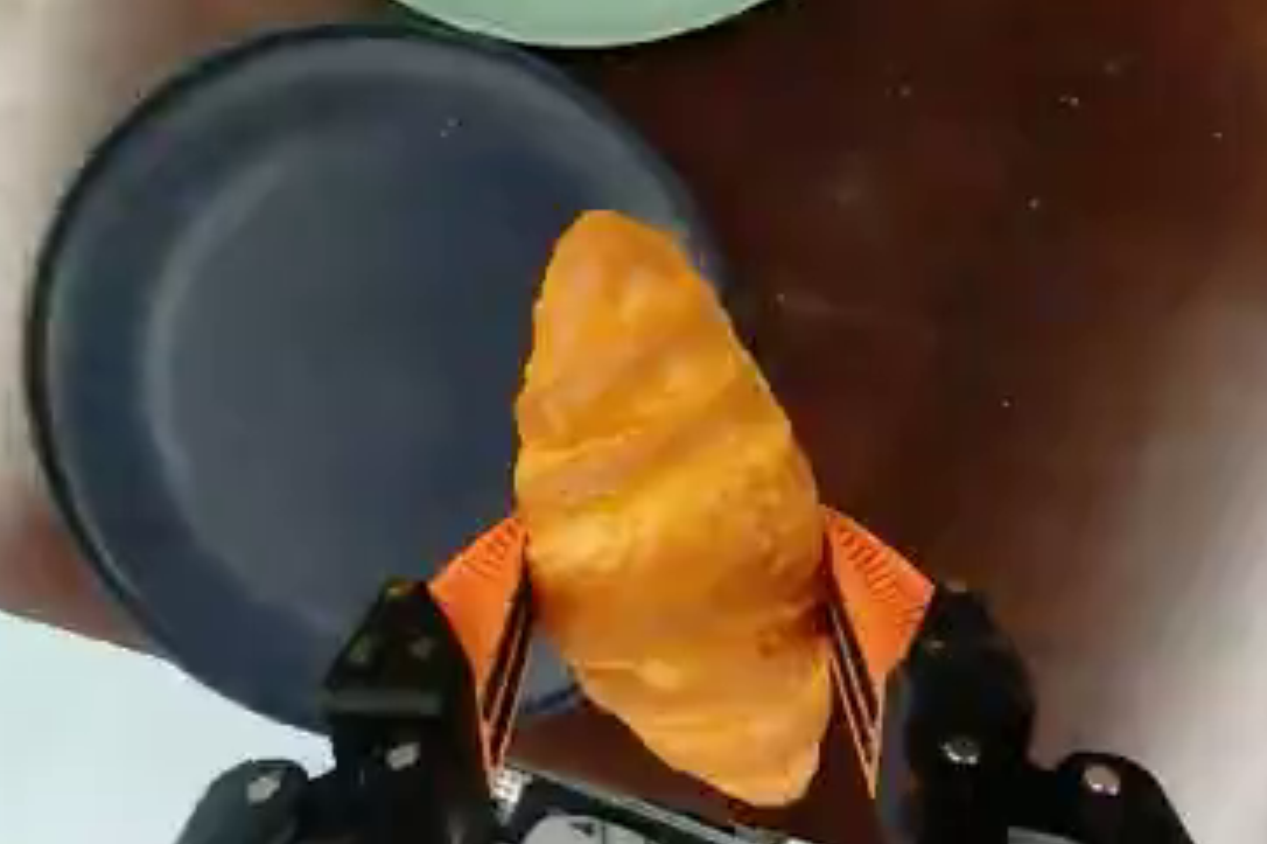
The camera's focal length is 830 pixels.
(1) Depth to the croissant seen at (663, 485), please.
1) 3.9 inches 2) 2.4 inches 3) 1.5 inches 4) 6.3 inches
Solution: 4
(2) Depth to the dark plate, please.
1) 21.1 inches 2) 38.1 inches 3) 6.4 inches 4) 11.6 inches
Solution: 4
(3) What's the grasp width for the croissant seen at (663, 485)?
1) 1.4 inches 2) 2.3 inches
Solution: 2
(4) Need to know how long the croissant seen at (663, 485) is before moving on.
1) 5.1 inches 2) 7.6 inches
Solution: 1
